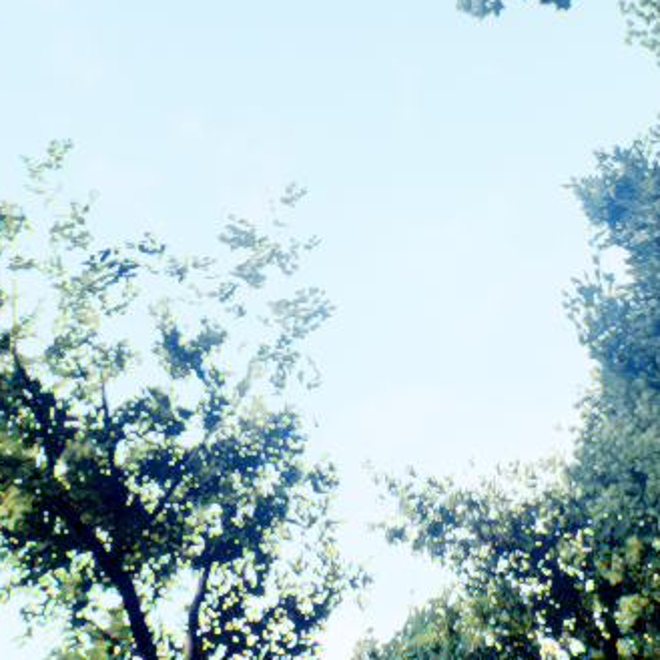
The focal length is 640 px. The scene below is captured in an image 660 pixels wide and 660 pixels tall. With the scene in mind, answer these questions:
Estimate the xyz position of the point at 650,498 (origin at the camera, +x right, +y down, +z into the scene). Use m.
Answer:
(11.83, 6.08, 22.94)

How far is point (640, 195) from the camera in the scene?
2483cm

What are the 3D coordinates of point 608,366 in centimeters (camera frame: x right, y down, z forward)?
(884, 108, 1945)

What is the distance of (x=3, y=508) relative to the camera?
59.5 feet

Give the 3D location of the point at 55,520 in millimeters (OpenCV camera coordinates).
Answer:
(-8352, 5732, 22604)

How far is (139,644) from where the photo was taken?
20.4 metres

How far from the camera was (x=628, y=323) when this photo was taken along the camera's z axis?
67.8ft

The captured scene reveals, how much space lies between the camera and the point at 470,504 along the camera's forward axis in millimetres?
42233

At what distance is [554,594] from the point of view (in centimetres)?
4385

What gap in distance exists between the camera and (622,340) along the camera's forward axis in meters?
20.2

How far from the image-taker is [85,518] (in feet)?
73.5

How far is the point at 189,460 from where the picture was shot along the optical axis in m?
20.0

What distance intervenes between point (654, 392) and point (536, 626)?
31007 millimetres
